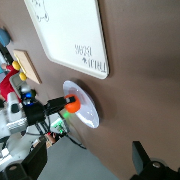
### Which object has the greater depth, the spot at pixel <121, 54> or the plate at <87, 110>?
plate at <87, 110>

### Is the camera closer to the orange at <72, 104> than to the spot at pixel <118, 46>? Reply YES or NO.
NO

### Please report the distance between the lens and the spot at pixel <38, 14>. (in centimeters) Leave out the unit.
53.0

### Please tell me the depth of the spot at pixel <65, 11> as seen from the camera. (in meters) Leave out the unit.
0.393

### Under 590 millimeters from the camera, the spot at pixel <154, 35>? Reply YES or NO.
YES

